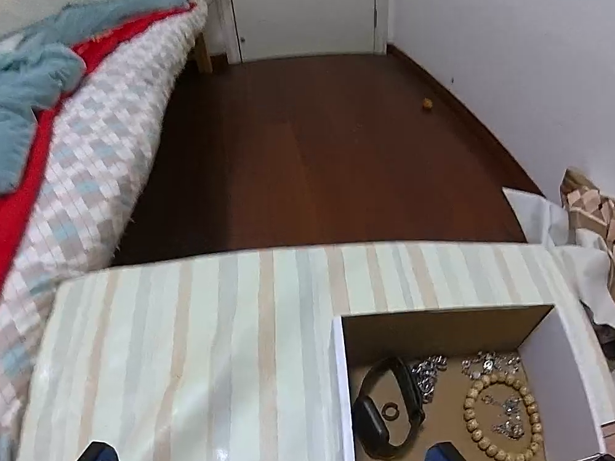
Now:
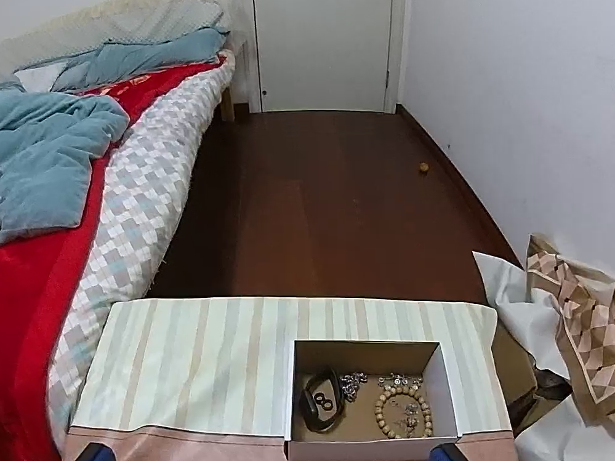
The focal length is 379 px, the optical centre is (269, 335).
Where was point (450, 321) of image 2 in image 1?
[534, 272]
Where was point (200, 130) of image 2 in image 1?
[172, 72]
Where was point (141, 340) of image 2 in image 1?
[98, 333]
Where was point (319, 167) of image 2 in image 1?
[311, 110]
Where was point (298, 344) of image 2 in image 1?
[347, 322]
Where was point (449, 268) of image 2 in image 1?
[475, 208]
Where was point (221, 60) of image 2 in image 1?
[191, 5]
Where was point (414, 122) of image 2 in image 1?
[409, 60]
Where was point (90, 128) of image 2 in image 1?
[36, 77]
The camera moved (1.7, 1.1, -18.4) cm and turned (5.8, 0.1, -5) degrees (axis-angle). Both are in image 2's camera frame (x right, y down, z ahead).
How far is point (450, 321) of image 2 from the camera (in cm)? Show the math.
Match in image 1: (534, 272)
Lens distortion: too large to triangulate
Estimated depth ~ 51.7 cm
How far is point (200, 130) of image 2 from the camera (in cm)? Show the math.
Match in image 1: (172, 72)
Lens distortion: too large to triangulate
Estimated depth ~ 106.5 cm
